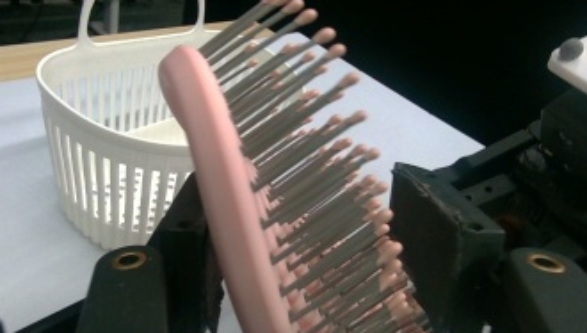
From where the camera stands, is the point at column 477, row 50 or the basket at pixel column 105, row 150 closer?
the basket at pixel column 105, row 150
Estimate the distance between the camera and the point at column 63, row 175.
21.2 cm
Which is closer: the point at column 36, row 125, the point at column 520, row 205?
the point at column 520, row 205
Taking the point at column 377, row 301 as the closer one, how much farther is the point at column 570, row 18?
97.6 cm
